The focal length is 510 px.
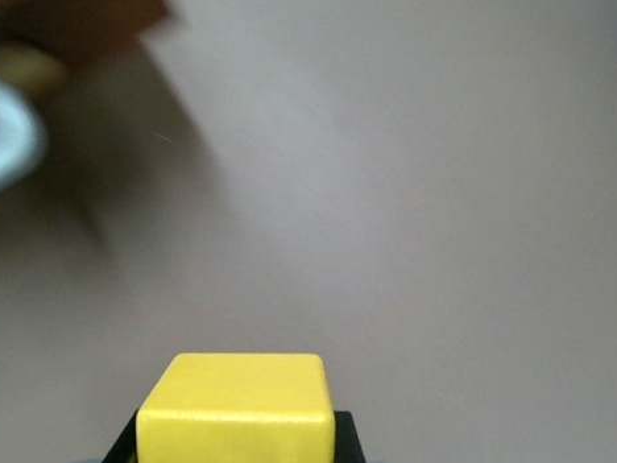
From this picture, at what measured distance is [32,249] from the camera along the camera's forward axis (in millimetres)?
332

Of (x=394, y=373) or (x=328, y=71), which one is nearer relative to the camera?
(x=394, y=373)

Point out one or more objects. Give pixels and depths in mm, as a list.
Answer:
- yellow block (236, 458): 121 mm

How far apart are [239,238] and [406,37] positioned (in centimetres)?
17.9

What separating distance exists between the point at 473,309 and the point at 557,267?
0.201ft

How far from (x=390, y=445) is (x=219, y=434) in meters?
0.23

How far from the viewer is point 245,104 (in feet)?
1.15

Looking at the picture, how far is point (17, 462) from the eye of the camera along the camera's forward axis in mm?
313

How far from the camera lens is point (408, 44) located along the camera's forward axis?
35.8cm

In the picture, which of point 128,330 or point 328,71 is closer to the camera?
point 128,330

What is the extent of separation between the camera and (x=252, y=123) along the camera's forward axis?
0.35 m

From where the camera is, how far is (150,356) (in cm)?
32.5

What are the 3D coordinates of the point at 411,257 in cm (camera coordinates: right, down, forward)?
(6.7, 1.8, 33.8)

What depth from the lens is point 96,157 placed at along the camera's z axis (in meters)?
0.34

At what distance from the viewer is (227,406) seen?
0.13 m

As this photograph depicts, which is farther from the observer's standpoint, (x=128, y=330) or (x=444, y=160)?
(x=444, y=160)

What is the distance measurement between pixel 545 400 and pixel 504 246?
3.99 inches

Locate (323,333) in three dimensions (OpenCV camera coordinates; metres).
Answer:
(0.010, 0.066, 0.330)
